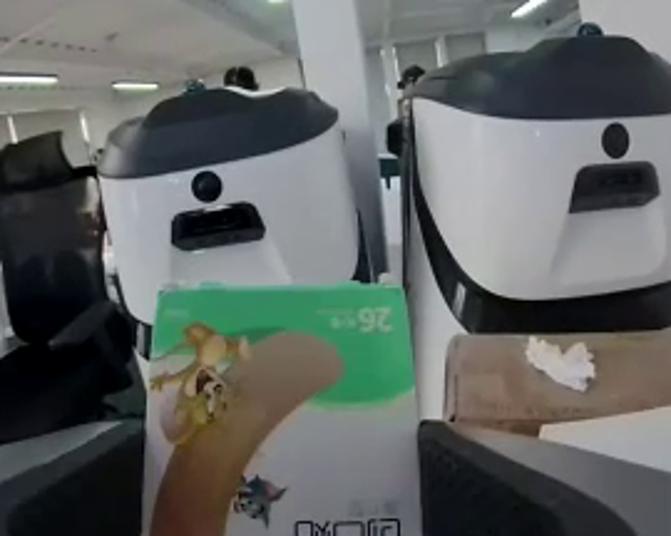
Quick one: depth of pixel (45, 115)? No need to be exact. 4032 mm.
distance camera pixel (252, 388)
No need to be exact. 88 mm.
Which of these two is further from the camera: pixel (443, 105), pixel (572, 122)? Pixel (443, 105).
So how far away from us is pixel (118, 50) in this picture? No need to be exact. 3508 mm.
How much distance separates the camera from pixel (155, 400)? No need to be exact. 86 mm.
